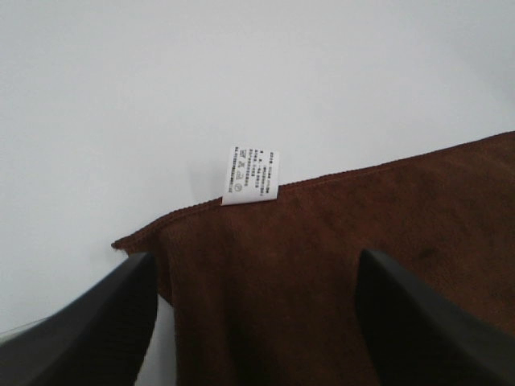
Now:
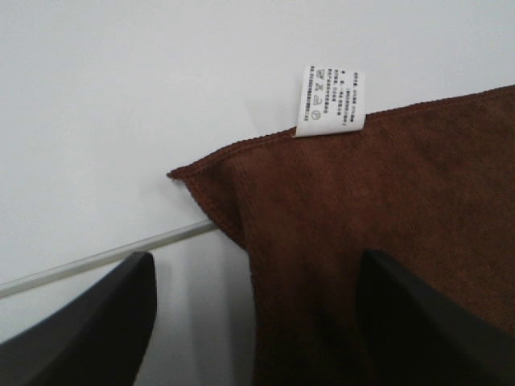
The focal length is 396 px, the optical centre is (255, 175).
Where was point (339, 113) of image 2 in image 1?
[256, 186]
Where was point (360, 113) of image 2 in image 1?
[274, 186]
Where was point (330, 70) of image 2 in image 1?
[251, 150]
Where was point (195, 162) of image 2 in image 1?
[136, 231]
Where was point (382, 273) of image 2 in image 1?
on the gripper
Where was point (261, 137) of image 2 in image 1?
[194, 205]
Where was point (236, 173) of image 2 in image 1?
[170, 239]
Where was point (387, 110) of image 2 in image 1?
[301, 180]
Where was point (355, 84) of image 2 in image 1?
[270, 162]
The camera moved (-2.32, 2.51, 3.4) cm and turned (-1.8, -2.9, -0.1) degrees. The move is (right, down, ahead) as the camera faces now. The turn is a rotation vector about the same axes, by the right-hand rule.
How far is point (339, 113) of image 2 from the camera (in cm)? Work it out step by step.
Same point in image 1: (256, 186)
Lens distortion: small
Corrected for the turn = (256, 186) rotated by (1.8, 2.9, 0.1) degrees = (276, 174)
Parallax in x = 276 - 339 = -63 px
Pixels from centre = 276 - 255 = 21 px
Depth = (focal length * move right - pixels from centre * move ahead) / parallax = (396 * (-2.32) - 21 * 3.4) / (-63) = (-918.72 - 71.4) / (-63) = -990.12 / (-63) = 15.7 cm
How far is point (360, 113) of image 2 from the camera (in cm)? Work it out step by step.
Same point in image 1: (274, 186)
Lens distortion: small
Corrected for the turn = (274, 186) rotated by (1.8, 2.9, 0.1) degrees = (294, 174)
Parallax in x = 294 - 360 = -66 px
Pixels from centre = 294 - 255 = 39 px
Depth = (focal length * move right - pixels from centre * move ahead) / parallax = (396 * (-2.32) - 39 * 3.4) / (-66) = (-918.72 - 132.6) / (-66) = -1051.32 / (-66) = 15.9 cm
